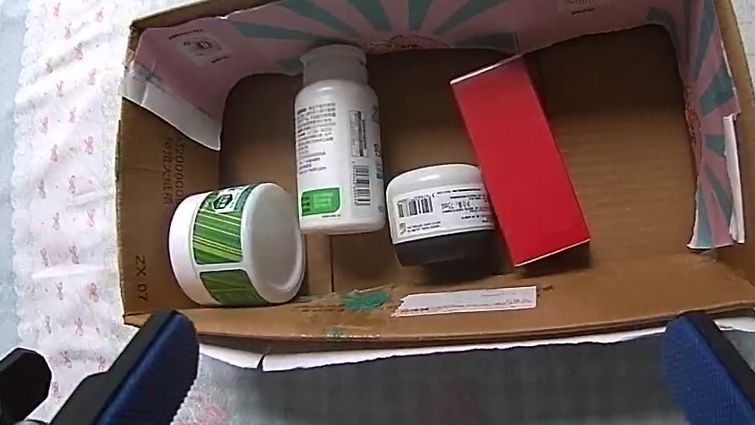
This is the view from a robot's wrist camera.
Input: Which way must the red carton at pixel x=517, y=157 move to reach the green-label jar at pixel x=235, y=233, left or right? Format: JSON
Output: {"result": "left"}
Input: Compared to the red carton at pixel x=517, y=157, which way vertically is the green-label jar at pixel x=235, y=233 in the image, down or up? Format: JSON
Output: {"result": "down"}
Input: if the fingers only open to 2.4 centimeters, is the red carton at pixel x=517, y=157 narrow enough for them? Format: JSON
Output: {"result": false}
